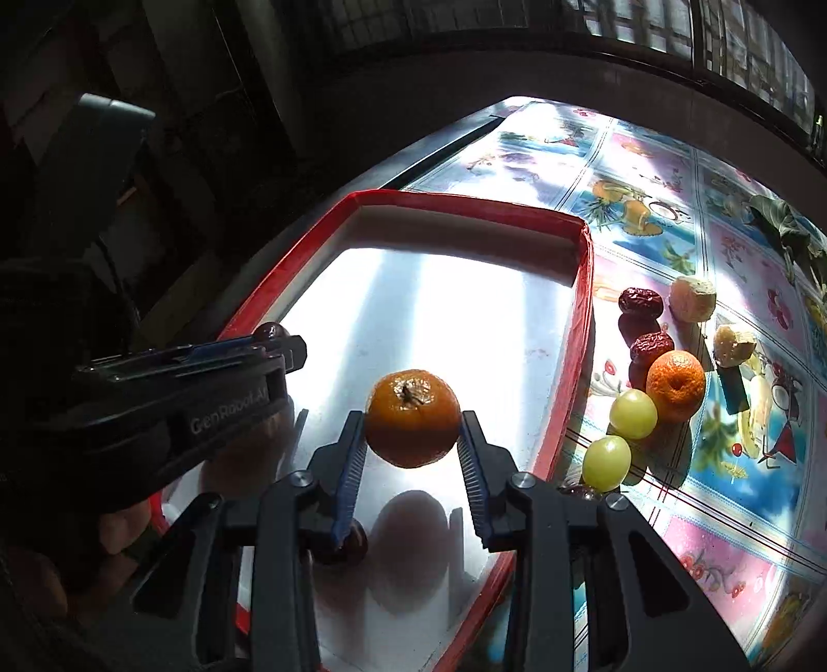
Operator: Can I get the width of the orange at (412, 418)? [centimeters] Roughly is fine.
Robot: Approximately 3 cm.
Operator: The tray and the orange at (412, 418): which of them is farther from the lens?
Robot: The tray is the farther one.
